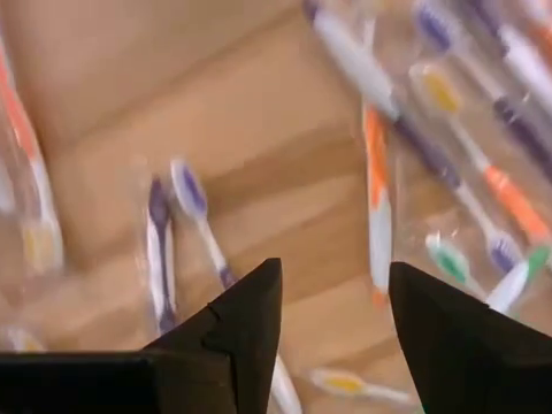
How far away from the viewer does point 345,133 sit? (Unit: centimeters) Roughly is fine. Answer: Close to 20 centimetres.
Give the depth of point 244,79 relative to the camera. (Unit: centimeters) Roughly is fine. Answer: Around 20 centimetres.
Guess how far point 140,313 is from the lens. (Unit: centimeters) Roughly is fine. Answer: Its depth is about 24 centimetres.
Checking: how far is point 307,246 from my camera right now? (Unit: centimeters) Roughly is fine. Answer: I'd estimate 21 centimetres.
